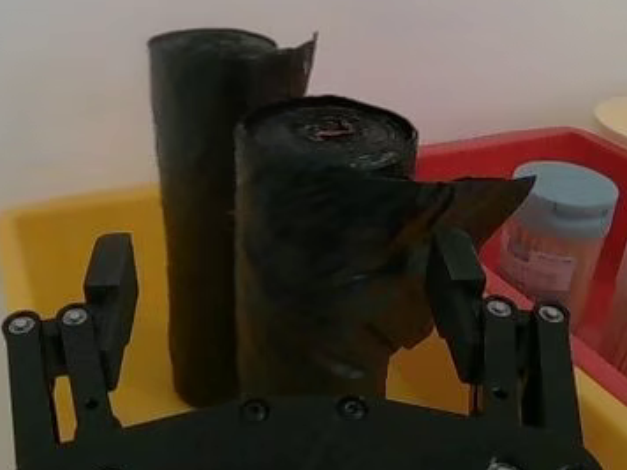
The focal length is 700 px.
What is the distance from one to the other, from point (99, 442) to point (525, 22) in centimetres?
46.7

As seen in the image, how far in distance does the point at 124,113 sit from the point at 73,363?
0.945ft

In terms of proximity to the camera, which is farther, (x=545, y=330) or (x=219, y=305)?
(x=219, y=305)

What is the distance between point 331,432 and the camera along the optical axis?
120 mm

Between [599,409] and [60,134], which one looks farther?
[60,134]

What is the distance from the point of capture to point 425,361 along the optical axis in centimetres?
33.0

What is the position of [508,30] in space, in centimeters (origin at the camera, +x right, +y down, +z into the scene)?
(13.9, -14.6, 49.4)

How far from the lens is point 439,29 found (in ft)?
1.511

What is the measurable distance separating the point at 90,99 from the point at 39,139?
0.039m

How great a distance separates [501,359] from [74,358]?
9.0 centimetres

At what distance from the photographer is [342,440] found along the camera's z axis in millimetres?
118

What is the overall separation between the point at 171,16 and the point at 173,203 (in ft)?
0.526

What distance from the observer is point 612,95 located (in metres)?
0.583

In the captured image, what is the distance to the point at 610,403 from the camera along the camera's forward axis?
246 millimetres

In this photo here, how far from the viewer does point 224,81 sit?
0.767ft

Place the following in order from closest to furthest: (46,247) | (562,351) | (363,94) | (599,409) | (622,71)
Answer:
(562,351), (599,409), (46,247), (363,94), (622,71)

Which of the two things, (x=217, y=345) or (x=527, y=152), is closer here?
(x=217, y=345)

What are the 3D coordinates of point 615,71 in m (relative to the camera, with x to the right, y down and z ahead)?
(0.247, -0.135, 0.572)

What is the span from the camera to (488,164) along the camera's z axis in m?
0.471

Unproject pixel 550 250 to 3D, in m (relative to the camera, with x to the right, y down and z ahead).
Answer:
(0.117, 0.007, 0.352)

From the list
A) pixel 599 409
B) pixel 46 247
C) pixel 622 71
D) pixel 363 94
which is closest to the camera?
pixel 599 409

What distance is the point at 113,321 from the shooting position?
0.513 ft

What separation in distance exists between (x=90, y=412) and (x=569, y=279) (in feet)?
0.921
